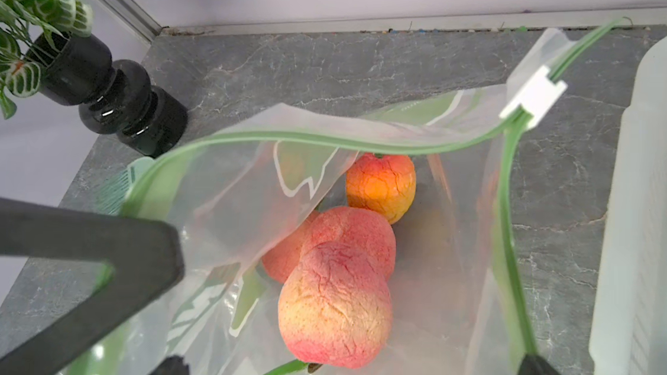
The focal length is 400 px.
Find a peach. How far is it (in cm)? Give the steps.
Position in the image: (336, 313)
Edge pixels: (280, 296), (391, 311)
Size in the image = √((391 - 280)² + (311 - 296)²) = 112 px
Physical size ≈ 7.1 cm
Depth = focal length × physical size / size in the image = 400 × 7.1 / 112 = 25.4 cm
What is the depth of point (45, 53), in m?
0.437
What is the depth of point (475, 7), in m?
0.461
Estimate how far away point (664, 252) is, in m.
0.290
